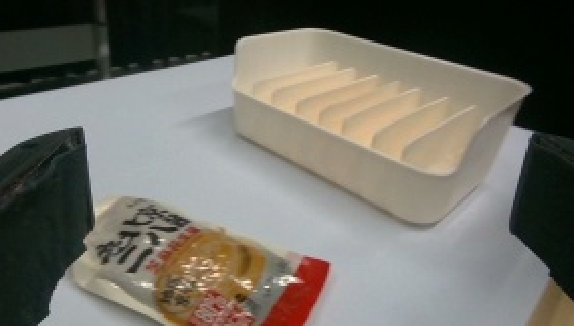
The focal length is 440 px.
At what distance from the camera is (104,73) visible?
6.106 ft

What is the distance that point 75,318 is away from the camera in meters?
0.23

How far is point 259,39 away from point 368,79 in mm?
115

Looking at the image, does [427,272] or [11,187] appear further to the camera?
[427,272]

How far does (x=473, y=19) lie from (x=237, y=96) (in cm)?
51.3

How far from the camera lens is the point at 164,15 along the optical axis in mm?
2372

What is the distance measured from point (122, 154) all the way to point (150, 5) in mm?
2181

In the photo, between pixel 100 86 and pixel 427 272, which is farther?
pixel 100 86

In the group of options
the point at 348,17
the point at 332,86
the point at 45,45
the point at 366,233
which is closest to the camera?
the point at 366,233

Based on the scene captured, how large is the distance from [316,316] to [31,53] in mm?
1792

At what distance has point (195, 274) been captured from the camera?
24.3 cm

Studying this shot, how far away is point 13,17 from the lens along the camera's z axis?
65.46 inches

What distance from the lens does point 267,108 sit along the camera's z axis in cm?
38.2

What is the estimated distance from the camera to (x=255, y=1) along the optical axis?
4.748 feet

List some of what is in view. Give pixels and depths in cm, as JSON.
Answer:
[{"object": "pouch", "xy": [201, 280], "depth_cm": 24.1}]

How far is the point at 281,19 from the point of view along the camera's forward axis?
1312mm

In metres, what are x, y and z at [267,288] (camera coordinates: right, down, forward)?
(-0.011, 0.069, 0.249)

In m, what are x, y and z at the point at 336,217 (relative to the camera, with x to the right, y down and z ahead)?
(0.036, 0.040, 0.335)
